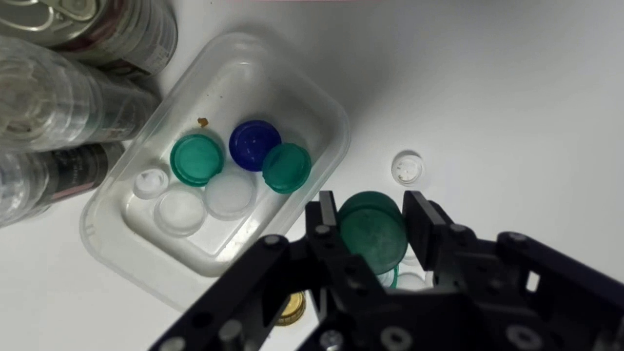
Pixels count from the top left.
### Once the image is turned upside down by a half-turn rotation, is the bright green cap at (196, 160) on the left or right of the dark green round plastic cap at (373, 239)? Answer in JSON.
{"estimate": "right"}

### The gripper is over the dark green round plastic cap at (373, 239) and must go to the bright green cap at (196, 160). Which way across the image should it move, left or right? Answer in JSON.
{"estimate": "left"}

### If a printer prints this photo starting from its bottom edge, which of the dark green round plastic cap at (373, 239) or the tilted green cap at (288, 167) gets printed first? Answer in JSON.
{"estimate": "the dark green round plastic cap"}

